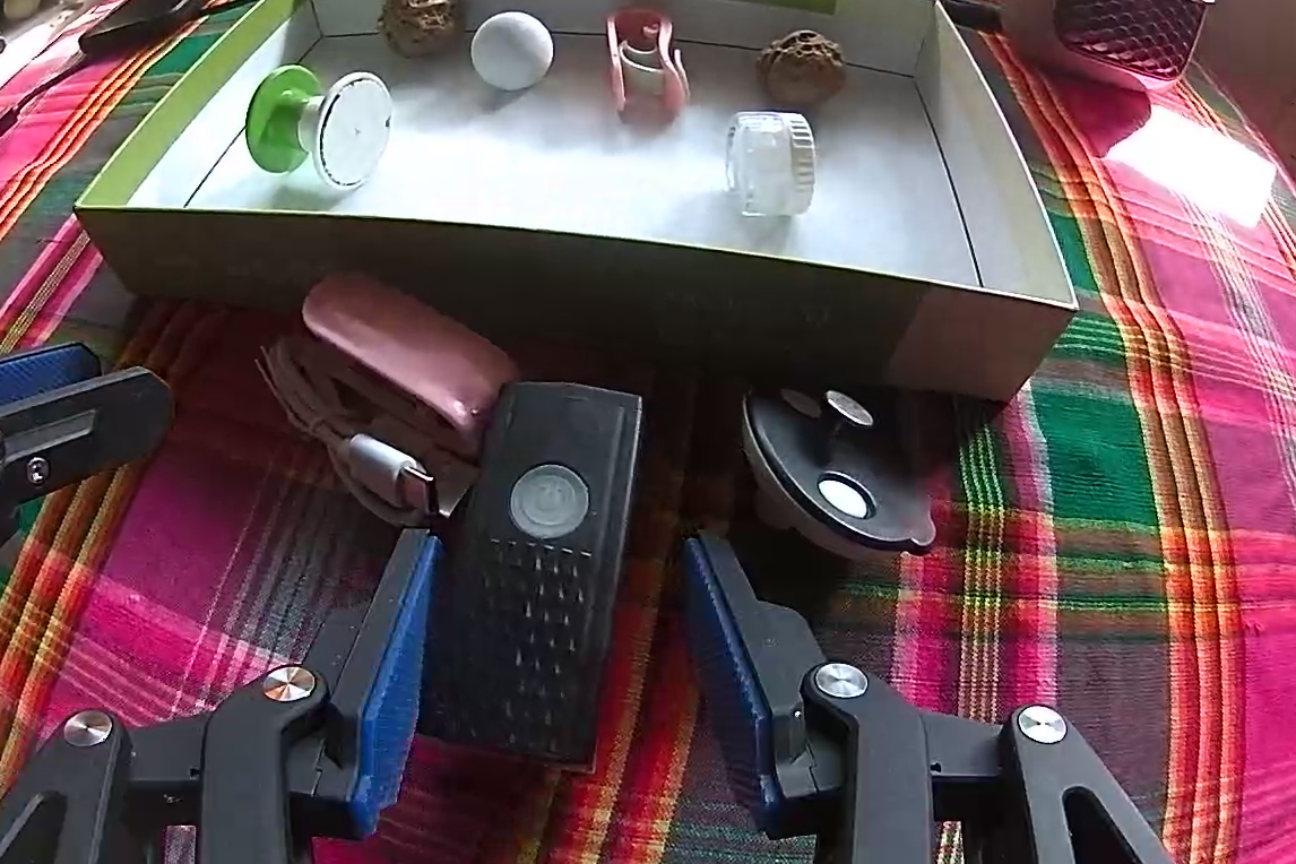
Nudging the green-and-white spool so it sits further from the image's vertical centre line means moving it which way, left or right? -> Left.
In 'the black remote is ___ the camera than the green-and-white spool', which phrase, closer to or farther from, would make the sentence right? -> Closer to.
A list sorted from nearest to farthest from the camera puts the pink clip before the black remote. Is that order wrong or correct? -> Wrong.
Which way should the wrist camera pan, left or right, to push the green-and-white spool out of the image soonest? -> Right.
